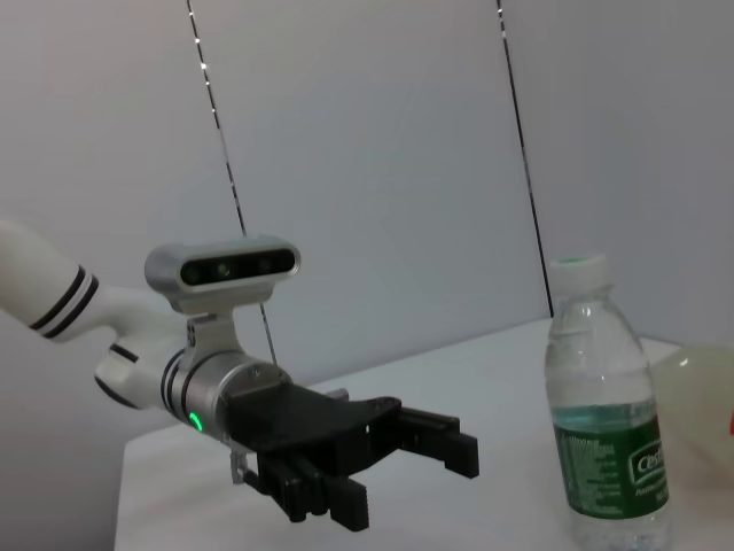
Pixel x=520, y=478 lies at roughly fifty-four centimetres from the camera.
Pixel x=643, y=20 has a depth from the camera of seventy-one centimetres.
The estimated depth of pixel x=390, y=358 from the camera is ninety-four centimetres.
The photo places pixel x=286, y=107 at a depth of eighty-six centimetres.
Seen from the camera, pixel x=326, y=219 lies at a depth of eighty-nine centimetres.
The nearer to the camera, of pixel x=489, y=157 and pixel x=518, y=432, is pixel x=518, y=432.
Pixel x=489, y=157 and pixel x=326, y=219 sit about twenty-four centimetres from each other.
